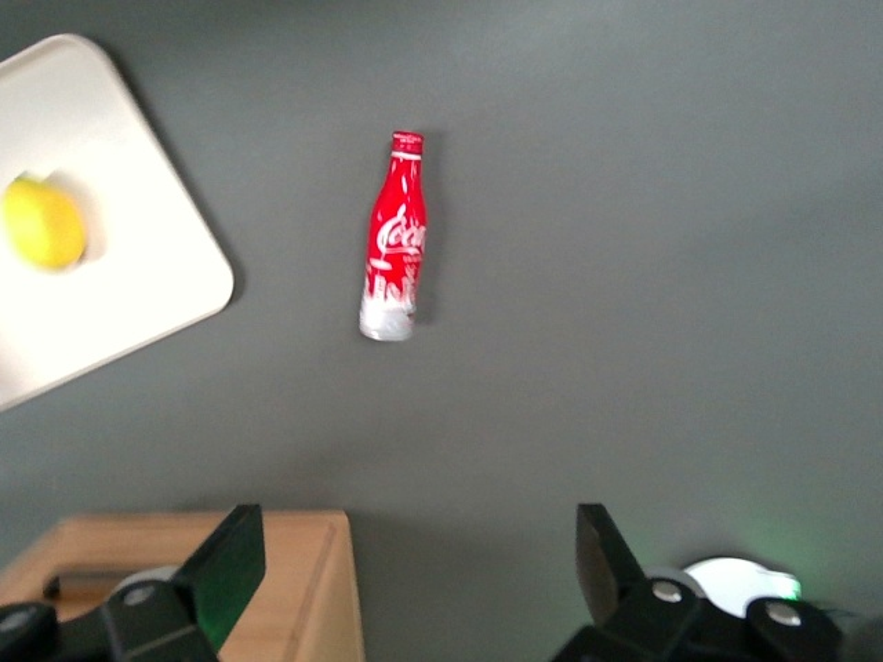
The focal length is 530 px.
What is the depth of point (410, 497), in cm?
59.7
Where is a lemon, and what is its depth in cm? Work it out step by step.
Position in the image: (44, 224)
Edges: (26, 175), (60, 268)
Size in pixels = √((60 − 26)² + (268 − 175)²) = 99 px
Actual size ≈ 8.4 cm
Distance = focal length × actual size ÷ size in pixels = 530 × 8.4 ÷ 99 = 45.0 cm
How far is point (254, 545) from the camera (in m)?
0.14
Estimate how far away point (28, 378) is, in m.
0.54
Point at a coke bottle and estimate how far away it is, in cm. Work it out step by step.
Position in the image: (396, 233)
Edges: (383, 339), (409, 132)
Size in pixels = √((409 − 383)² + (339 − 132)²) = 209 px
Actual size ≈ 18.3 cm
Distance = focal length × actual size ÷ size in pixels = 530 × 18.3 ÷ 209 = 46.4 cm
